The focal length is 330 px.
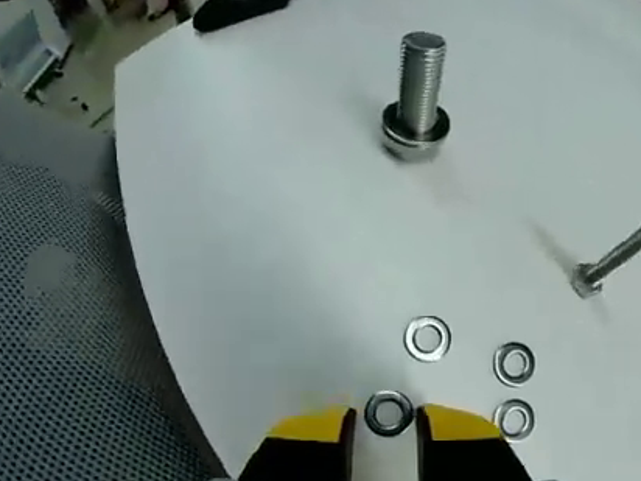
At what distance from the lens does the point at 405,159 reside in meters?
0.167

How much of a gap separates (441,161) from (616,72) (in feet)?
0.843

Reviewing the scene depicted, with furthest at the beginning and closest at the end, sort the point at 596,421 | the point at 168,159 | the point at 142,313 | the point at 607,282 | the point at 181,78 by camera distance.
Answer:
the point at 181,78 → the point at 168,159 → the point at 142,313 → the point at 607,282 → the point at 596,421

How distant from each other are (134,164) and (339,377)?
200mm

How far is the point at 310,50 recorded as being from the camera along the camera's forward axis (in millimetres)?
233

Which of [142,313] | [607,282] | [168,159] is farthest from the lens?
[168,159]

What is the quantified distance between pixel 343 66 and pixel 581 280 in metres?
0.206

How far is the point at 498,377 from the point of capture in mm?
112

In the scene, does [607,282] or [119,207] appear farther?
[119,207]

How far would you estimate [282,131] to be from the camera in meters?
0.192

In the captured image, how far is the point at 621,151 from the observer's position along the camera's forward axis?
150 mm

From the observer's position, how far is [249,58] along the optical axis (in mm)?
244

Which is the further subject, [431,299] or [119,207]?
[119,207]

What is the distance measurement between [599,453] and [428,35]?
20.5 centimetres

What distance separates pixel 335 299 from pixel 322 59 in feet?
0.600

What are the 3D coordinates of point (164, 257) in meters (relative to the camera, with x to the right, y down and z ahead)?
(-0.086, 0.008, 0.166)

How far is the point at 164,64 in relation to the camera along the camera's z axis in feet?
0.909

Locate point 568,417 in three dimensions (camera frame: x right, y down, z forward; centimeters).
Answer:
(10.4, 7.6, 9.6)

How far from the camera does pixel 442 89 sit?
7.50 inches

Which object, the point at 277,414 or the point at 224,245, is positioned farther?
the point at 224,245

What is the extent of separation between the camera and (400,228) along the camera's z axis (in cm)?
15.0

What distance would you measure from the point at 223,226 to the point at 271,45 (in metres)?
0.179

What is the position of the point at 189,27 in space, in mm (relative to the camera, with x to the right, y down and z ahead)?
(-171, -259, 318)
